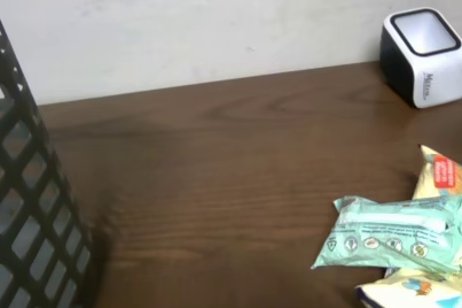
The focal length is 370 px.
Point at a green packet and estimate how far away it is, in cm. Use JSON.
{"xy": [406, 235], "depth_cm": 28.5}
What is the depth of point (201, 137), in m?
0.490
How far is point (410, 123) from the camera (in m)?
0.469
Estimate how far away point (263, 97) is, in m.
0.550
